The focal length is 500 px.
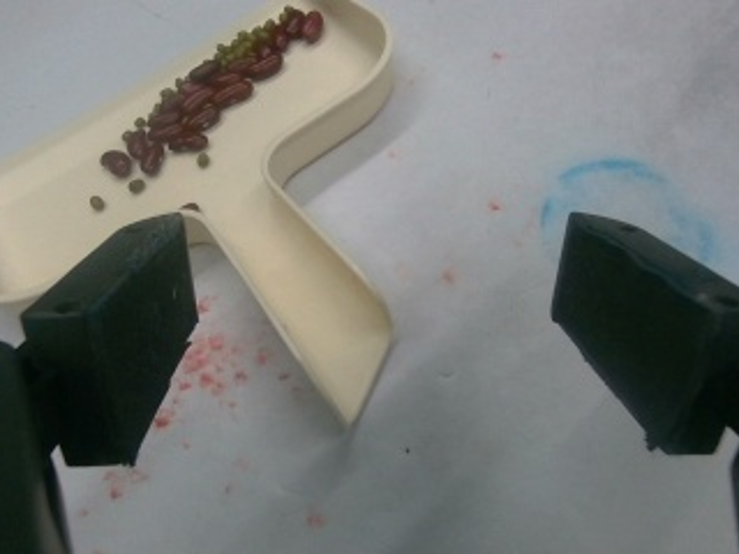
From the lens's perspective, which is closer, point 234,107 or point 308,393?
point 308,393

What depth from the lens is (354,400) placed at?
0.137m

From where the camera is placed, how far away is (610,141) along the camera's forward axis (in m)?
0.167

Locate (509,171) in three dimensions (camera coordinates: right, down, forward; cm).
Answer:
(4.6, -3.5, 16.8)

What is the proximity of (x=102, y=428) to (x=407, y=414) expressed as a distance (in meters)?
0.080

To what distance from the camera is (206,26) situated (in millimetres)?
241

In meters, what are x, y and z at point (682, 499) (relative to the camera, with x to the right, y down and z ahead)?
(0.070, 0.050, 0.115)

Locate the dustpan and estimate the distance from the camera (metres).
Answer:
(206, 174), 0.189 metres

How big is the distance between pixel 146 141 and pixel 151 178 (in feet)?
0.058

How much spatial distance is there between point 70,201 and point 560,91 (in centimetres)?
19.2

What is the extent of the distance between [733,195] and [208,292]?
6.40 inches

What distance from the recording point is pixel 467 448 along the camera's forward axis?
0.415 feet

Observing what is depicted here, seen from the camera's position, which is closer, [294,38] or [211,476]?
[211,476]

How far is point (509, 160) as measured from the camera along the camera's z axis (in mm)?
170

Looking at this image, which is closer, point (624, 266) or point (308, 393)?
point (624, 266)

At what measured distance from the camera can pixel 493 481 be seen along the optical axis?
122 millimetres

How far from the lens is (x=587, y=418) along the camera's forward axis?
4.97 inches

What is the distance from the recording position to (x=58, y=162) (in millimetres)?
208
